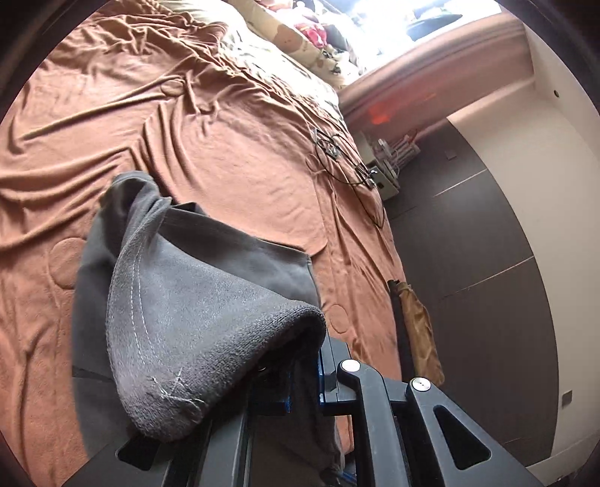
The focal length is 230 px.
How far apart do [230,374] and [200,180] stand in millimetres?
300

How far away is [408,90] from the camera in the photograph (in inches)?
44.63

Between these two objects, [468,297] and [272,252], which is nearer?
[272,252]

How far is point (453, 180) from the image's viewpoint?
1.376 m

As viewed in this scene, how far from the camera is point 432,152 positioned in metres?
1.510

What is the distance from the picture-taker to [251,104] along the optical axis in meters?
0.441

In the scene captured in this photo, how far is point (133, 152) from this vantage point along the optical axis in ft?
0.720

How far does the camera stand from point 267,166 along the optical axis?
1.412ft

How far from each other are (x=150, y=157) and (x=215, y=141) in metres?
0.140

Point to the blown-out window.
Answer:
(394,33)

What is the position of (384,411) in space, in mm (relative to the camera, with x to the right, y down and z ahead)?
(24, 44, 53)

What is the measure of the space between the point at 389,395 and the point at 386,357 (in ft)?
1.564

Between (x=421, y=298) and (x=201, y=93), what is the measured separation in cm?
159.4

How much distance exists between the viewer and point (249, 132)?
0.422 meters

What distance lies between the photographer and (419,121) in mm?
1395

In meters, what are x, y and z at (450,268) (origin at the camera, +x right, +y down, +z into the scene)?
(0.996, 0.058, 1.310)

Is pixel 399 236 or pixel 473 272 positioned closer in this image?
pixel 473 272

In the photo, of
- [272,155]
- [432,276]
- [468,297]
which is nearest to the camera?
[272,155]
